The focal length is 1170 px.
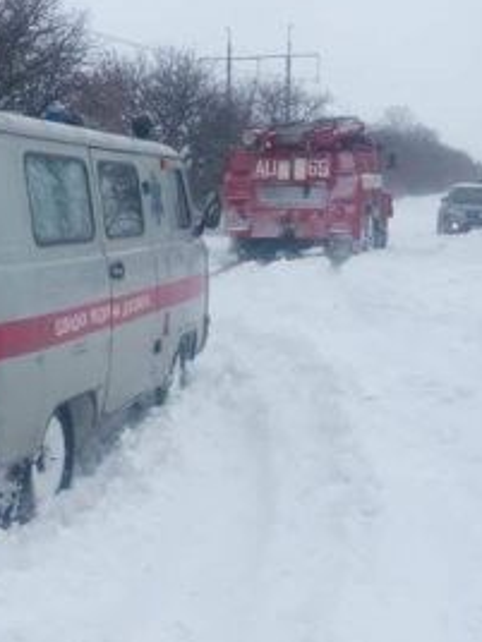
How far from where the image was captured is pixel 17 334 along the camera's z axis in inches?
228

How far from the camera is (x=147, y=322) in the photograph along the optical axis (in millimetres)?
8298

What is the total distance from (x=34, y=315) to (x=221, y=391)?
12.4 feet

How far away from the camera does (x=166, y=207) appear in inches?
360

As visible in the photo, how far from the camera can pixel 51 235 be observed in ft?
21.2

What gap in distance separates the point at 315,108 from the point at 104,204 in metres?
50.2

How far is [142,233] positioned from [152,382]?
43.2 inches

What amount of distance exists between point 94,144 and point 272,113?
45.1 m

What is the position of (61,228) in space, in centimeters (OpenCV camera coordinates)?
(-103, -53, 665)

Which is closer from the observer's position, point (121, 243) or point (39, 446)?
point (39, 446)

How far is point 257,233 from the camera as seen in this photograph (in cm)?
2298

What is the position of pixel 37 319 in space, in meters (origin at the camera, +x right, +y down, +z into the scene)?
(-1.07, -0.01, 6.06)

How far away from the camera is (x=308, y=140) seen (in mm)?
23265

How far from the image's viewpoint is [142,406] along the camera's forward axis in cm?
907

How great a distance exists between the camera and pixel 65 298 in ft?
21.3

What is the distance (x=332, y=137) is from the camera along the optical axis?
23186 mm

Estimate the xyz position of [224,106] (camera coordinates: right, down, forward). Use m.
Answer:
(-0.59, -6.99, 38.76)

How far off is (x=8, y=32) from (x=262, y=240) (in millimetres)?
6509

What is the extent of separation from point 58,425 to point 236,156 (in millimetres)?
17377
